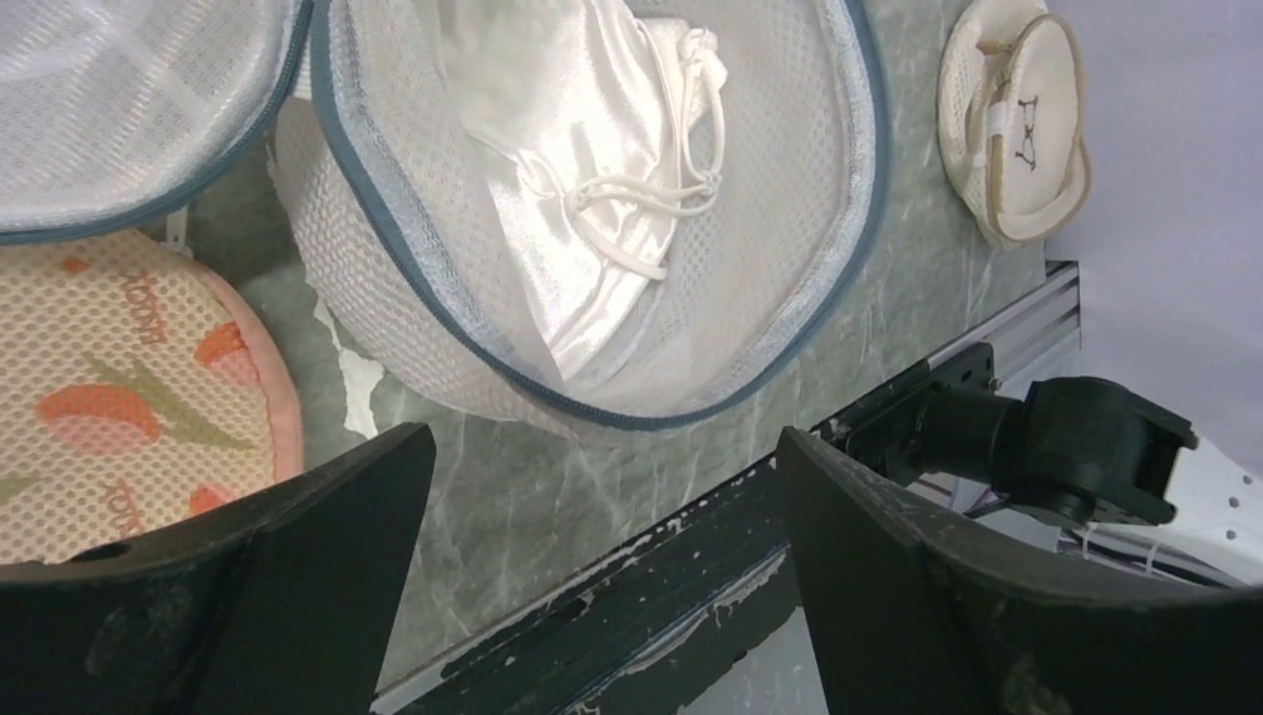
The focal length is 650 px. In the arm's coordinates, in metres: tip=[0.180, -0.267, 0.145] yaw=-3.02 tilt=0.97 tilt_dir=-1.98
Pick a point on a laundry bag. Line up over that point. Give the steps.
Laundry bag: at (615, 323)
Going straight down, the gripper lands at: (603, 436)
Gap right in the image ≈ 0.063 m
Gap up in the image ≈ 0.023 m
Image right, in the arm's axes = (cos(yaw), sin(yaw)) = (cos(-3.02), sin(-3.02)) = (-0.993, -0.121)
Image up, in the arm's axes = (-sin(yaw), cos(yaw)) = (0.121, -0.993)
Move = gap right * image right + gap up * image up = 0.063 * (-0.993, -0.121) + 0.023 * (0.121, -0.993) = (-0.060, -0.030) m
Goal = tip + move = (0.180, -0.267) + (-0.060, -0.030) = (0.120, -0.297) m
Length of the move = sqrt((-0.060)^2 + (-0.030)^2) = 0.067 m
Lined up before moving (within 0.02 m)? 0.067 >= 0.02, so no
